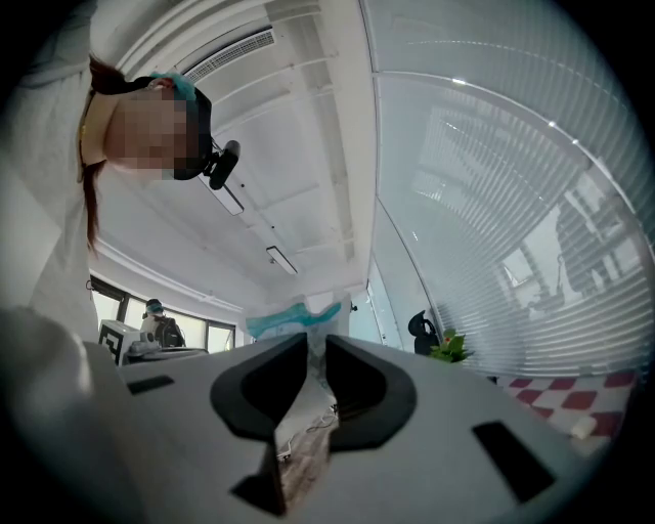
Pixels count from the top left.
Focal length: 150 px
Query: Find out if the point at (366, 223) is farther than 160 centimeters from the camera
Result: Yes.
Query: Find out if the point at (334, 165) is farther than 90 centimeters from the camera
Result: Yes.
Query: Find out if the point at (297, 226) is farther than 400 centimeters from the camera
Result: No.
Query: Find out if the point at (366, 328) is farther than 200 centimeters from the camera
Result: Yes.
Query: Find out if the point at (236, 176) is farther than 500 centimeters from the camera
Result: No.
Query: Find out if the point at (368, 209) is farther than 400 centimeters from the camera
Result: No.
